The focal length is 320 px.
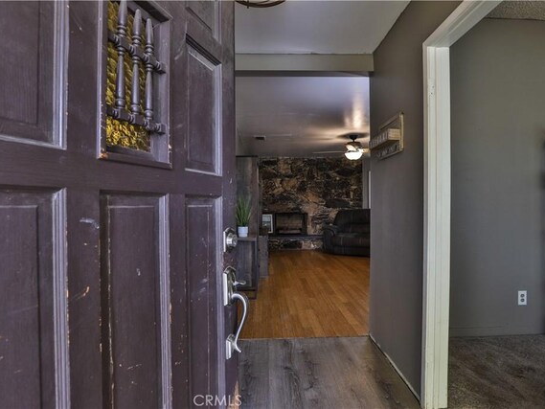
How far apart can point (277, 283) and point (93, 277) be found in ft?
13.9

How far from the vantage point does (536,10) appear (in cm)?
228

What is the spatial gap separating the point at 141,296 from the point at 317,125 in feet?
15.9

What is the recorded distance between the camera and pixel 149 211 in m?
0.59

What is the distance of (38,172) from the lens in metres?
0.39

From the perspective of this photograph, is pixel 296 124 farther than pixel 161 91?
Yes

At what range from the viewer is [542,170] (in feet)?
8.53

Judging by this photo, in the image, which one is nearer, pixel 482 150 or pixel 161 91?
pixel 161 91

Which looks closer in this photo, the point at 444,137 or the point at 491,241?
the point at 444,137

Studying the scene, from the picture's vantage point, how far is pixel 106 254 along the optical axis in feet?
1.65

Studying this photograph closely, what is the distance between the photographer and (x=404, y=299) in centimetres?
194

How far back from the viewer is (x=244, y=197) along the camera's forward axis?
4799 millimetres

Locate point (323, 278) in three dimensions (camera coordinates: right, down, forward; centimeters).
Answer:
(77, 112, 486)

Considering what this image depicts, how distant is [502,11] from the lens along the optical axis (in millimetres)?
2329

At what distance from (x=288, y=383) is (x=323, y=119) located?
3639 millimetres

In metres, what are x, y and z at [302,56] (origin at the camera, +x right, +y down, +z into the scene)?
(0.23, -1.15, 2.49)

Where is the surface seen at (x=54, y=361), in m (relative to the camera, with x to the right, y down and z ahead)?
(-0.28, 0.20, 0.42)

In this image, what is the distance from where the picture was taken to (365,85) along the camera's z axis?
3328 mm

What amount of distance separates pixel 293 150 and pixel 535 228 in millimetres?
5430

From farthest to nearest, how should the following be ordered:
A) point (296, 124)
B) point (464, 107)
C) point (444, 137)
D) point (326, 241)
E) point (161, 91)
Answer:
point (326, 241) > point (296, 124) > point (464, 107) > point (444, 137) > point (161, 91)

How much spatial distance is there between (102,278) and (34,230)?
0.14 metres

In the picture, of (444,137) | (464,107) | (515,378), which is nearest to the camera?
(444,137)

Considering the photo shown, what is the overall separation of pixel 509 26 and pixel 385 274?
2206 mm
